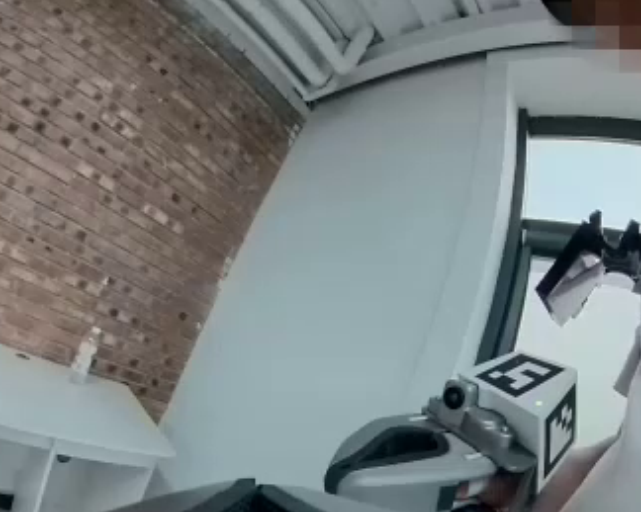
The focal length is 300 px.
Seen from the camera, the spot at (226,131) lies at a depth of 143.6 cm.
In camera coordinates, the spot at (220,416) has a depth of 95.9 cm.
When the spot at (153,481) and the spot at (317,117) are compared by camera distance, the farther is the spot at (317,117).
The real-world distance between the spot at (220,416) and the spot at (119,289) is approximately 66.9 cm.
